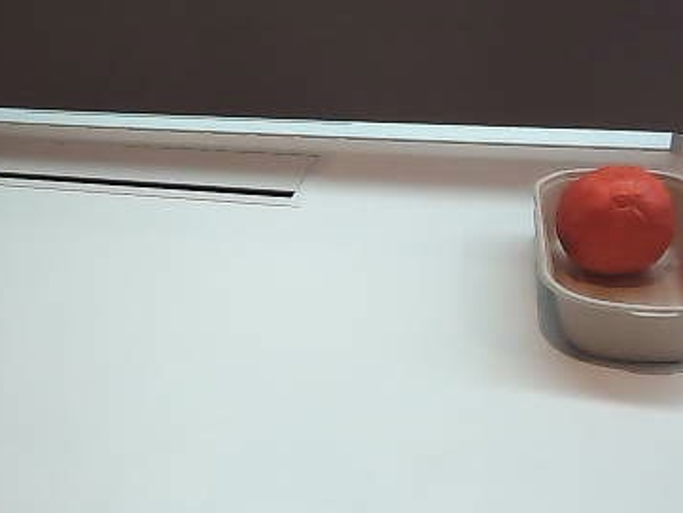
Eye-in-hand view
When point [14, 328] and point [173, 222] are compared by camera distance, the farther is point [173, 222].
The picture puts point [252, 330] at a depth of 572mm.
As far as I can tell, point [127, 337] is 569mm from the camera.
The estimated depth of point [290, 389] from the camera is 516mm.
